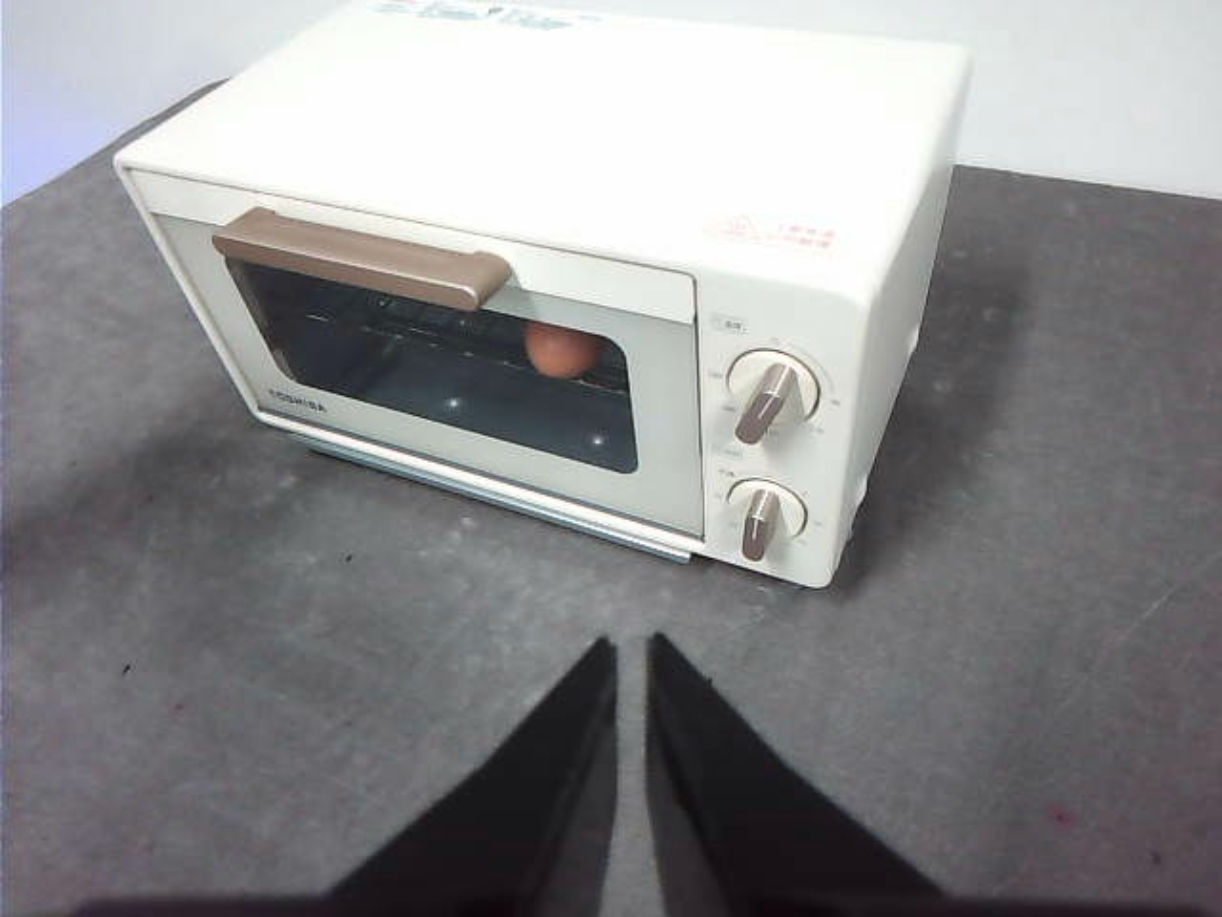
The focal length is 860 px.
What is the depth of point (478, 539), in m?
0.490
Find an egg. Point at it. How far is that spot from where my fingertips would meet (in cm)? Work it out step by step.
Where the fingertips would meet: pixel (633, 662), depth ≈ 12.3 cm
Egg: pixel (562, 352), depth ≈ 40.6 cm
Forward = object depth − fingertip depth = 40.6 − 12.3 = 28.3 cm
Right of the fingertips ≈ -3.1 cm
Down from the fingertips ≈ -7.9 cm
Straight-line distance = √(forward² + right² + down²) = √(28.3² + (-3.1)² + (-7.9)²) = 29.5 cm
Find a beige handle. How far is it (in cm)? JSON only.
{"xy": [388, 266], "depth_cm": 34.9}
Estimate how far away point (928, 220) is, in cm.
38.9
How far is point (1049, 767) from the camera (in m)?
0.377
